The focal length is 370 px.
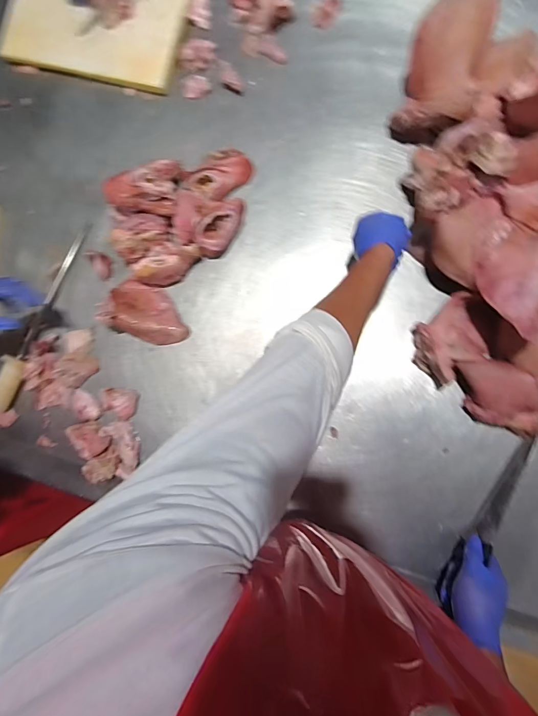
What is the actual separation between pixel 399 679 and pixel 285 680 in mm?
87

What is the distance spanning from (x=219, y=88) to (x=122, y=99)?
0.20 metres

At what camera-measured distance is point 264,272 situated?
701mm

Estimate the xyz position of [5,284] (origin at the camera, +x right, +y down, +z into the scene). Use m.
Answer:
(-0.423, -0.119, 0.602)

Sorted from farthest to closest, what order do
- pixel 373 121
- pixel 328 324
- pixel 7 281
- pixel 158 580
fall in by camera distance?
pixel 373 121, pixel 7 281, pixel 328 324, pixel 158 580

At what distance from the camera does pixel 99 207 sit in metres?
0.77

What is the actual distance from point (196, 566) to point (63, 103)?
0.94 meters

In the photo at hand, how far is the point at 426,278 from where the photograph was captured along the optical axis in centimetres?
65.8

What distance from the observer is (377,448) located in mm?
644

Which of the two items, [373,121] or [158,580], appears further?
[373,121]

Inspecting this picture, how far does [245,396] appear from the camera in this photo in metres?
0.32

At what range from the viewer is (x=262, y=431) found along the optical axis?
29.3 centimetres

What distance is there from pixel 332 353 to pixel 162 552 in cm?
25.1

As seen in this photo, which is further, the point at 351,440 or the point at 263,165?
the point at 263,165

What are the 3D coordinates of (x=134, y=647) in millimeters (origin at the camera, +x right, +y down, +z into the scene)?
(-56, 121, 156)

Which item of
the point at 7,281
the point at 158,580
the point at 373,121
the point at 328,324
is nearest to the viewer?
the point at 158,580

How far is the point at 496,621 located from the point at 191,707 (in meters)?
0.54

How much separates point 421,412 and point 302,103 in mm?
614

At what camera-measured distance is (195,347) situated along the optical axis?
0.71 m

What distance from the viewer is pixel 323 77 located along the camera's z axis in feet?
2.33

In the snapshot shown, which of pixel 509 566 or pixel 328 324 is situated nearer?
pixel 328 324

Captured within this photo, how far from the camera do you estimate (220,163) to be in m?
0.68

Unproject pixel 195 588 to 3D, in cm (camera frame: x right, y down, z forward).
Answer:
(-3.6, 11.3, 18.3)
